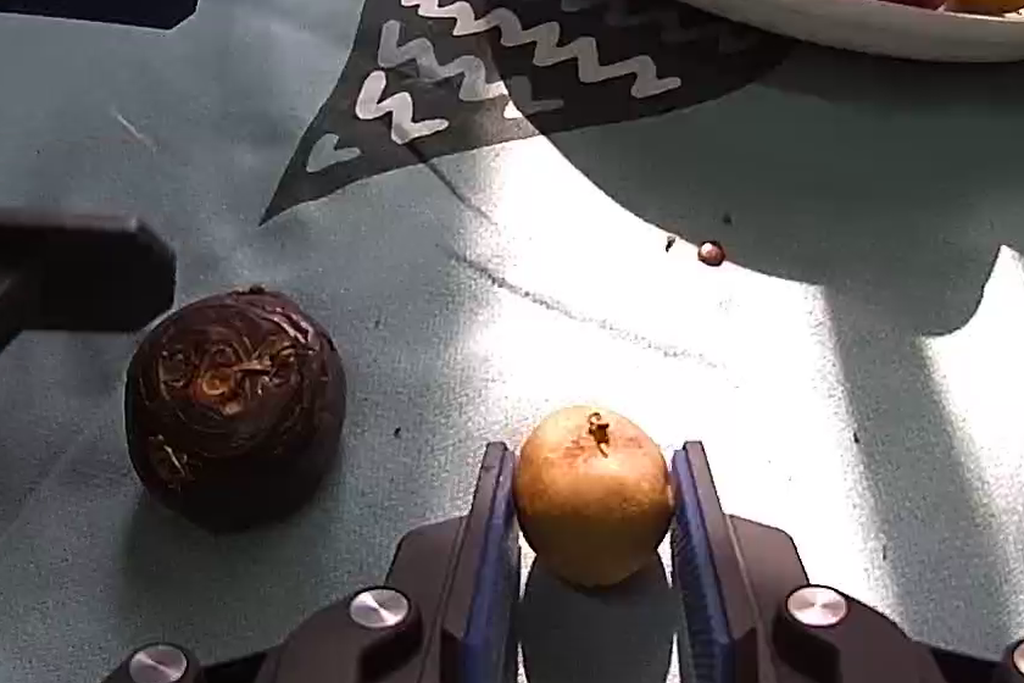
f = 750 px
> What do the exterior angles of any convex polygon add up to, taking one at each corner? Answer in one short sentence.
They add up to 360 degrees.
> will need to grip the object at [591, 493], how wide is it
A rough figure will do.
2 cm
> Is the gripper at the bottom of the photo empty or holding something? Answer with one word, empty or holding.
Holding
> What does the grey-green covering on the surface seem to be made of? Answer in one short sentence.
It seems to be made of woven fabric.
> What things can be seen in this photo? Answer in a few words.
Gripper, yellowish fruit, dark round vegetable, plate edge, patterned cloth
